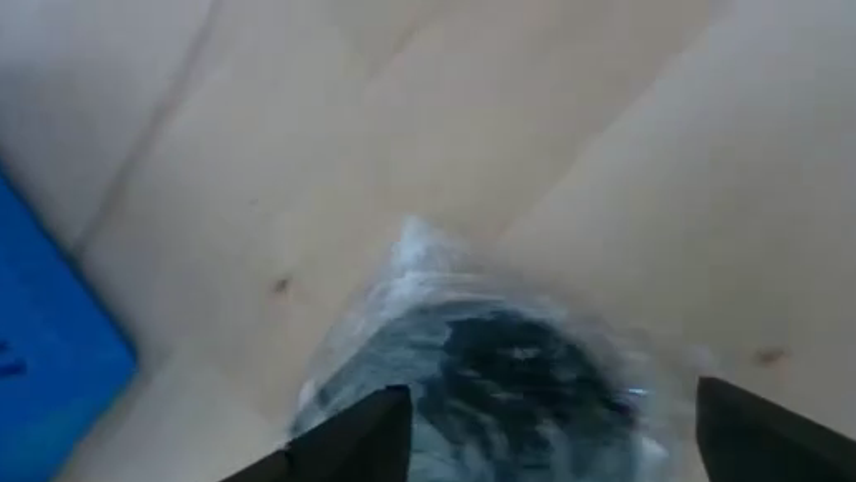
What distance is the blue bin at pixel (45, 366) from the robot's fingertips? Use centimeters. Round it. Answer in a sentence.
The distance separating the blue bin at pixel (45, 366) from the fingertips is 14 cm.
